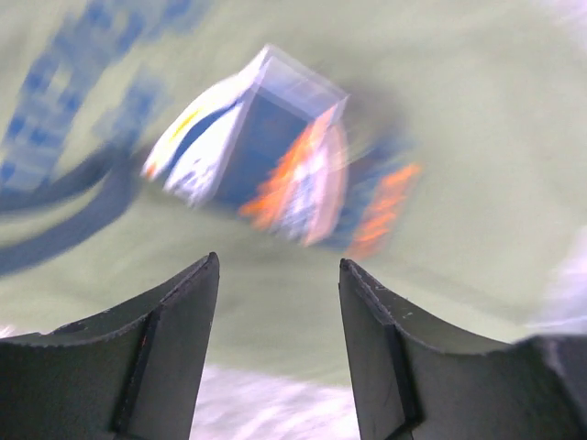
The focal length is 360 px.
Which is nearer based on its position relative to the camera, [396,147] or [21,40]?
[21,40]

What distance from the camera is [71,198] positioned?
212 mm

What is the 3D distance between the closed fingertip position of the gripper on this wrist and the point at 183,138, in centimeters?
11.9

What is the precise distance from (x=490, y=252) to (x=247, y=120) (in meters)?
0.268

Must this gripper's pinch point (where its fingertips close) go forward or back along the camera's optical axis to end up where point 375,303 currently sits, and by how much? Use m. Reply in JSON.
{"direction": "back", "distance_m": 0.054}

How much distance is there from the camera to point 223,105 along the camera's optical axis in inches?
8.89

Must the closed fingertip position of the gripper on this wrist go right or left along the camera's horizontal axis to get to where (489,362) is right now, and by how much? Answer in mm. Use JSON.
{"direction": "right", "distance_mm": 29}

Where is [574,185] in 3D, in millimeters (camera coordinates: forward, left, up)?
(361, -288, 37)

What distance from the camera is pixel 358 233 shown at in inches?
11.36

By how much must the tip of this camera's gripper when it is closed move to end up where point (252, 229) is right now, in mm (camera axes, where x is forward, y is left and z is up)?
(107, 22, 12)

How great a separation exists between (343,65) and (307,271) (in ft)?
0.501

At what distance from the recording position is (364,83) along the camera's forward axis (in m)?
0.253

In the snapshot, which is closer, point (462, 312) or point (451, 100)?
point (451, 100)

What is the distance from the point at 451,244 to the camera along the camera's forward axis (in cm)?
32.7

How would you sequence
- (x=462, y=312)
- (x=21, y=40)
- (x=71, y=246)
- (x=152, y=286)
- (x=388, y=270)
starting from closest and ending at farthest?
(x=21, y=40), (x=71, y=246), (x=152, y=286), (x=388, y=270), (x=462, y=312)

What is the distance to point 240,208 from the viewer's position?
24.9cm

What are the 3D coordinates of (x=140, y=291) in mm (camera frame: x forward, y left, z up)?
(243, 103, -47)

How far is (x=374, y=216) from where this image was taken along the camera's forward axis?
289 millimetres

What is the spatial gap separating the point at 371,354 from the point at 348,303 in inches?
1.47

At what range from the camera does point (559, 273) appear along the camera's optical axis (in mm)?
395

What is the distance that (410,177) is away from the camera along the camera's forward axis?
0.290m

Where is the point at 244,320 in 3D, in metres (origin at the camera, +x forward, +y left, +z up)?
(0.277, 0.037, -0.076)

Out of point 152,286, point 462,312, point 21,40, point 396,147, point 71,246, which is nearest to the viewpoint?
point 21,40

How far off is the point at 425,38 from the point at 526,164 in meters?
0.161

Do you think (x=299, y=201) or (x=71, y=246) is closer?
(x=71, y=246)

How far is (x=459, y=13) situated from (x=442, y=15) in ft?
0.053

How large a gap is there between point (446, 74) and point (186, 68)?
0.630ft
